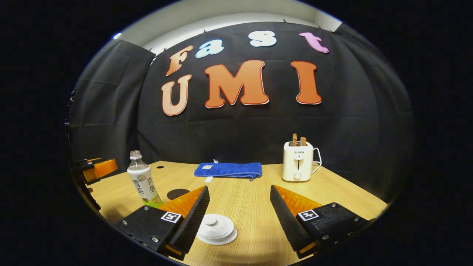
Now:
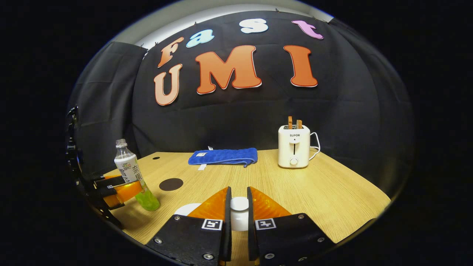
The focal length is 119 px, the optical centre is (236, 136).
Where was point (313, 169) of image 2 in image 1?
[314, 182]
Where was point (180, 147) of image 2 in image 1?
[185, 158]
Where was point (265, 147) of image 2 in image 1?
[269, 162]
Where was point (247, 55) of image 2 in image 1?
[256, 71]
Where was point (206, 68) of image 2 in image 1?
[215, 81]
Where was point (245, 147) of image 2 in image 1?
[250, 161]
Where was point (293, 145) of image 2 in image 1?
[297, 161]
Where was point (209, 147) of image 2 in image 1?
[214, 160]
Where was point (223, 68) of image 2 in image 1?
[232, 83]
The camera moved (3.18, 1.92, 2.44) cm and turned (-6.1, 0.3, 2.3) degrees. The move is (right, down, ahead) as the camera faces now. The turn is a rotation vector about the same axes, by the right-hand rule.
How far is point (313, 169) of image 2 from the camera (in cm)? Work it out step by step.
Match in image 1: (314, 182)
Lens distortion: too large to triangulate
Depth by eye: about 35.5 cm
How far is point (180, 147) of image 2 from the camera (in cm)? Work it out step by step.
Match in image 1: (185, 158)
Lens distortion: too large to triangulate
Depth by eye: about 76.7 cm
